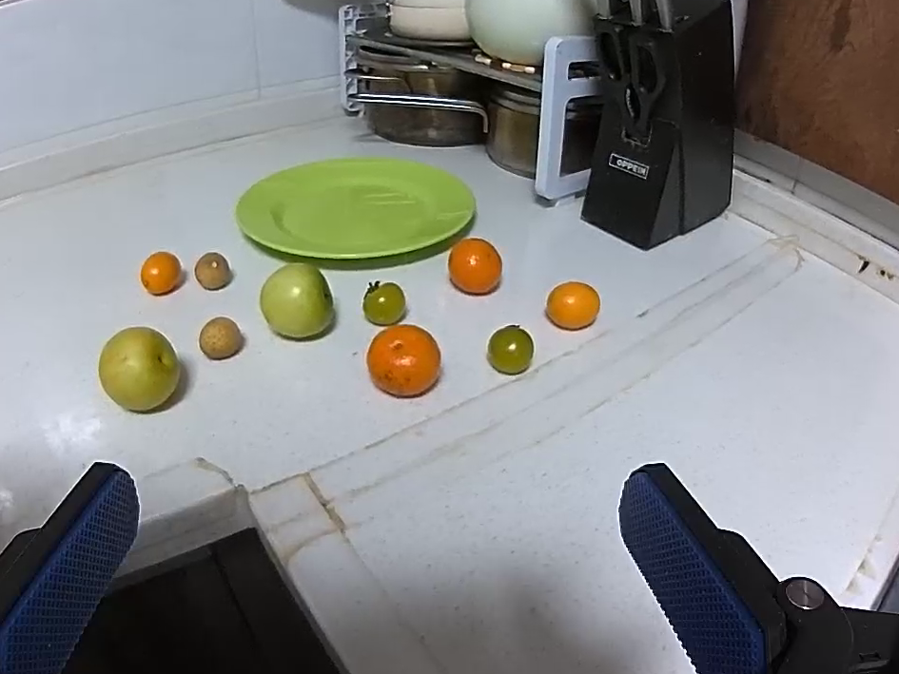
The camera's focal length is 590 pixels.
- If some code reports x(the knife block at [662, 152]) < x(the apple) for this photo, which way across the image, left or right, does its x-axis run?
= left
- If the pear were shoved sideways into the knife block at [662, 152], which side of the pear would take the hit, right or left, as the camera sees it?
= right
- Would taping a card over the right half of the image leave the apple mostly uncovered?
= yes
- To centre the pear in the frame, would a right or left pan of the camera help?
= left
